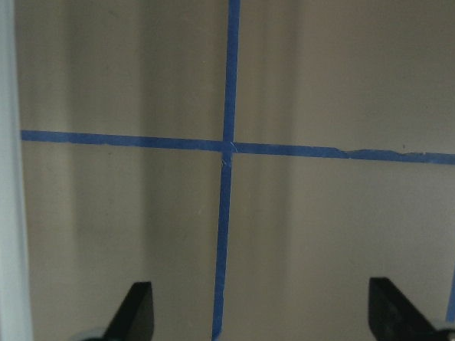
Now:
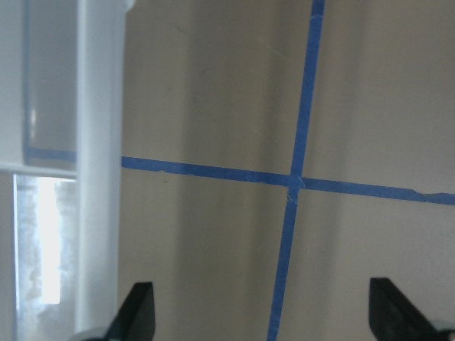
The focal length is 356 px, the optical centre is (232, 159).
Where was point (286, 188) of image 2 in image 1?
[220, 153]
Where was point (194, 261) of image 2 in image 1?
[142, 226]
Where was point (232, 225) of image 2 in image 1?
[174, 191]
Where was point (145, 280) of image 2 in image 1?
[99, 246]
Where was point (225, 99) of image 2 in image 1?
[158, 74]
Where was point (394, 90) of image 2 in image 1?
[310, 57]
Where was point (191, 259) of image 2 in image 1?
[139, 224]
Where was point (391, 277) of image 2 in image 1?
[323, 231]
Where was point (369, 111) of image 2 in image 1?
[289, 78]
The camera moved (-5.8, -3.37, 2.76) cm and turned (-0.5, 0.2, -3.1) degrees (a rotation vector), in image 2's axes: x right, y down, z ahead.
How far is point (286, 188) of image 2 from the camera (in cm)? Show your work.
Match in image 1: (220, 153)
Lens distortion: small
Without the rotation = (220, 153) rotated by (0.5, -0.2, 3.1) degrees = (219, 149)
Disparity in x = 219 - 286 = -67 px
Pixels from centre = 219 - 232 = -13 px
Depth = (focal length · move right - pixels from centre · move ahead) / disparity = (356 · (-5.8) - (-13) · 2.76) / (-67) = (-2064.8 - (-35.88)) / (-67) = -2028.92 / (-67) = 30.3 cm
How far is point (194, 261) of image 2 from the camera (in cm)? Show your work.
Match in image 1: (142, 226)
Lens distortion: small
Without the rotation = (142, 226) rotated by (0.5, -0.2, 3.1) degrees = (137, 218)
Disparity in x = 137 - 194 = -57 px
Pixels from centre = 137 - 232 = -95 px
Depth = (focal length · move right - pixels from centre · move ahead) / disparity = (356 · (-5.8) - (-95) · 2.76) / (-57) = (-2064.8 - (-262.2)) / (-57) = -1802.6 / (-57) = 31.6 cm
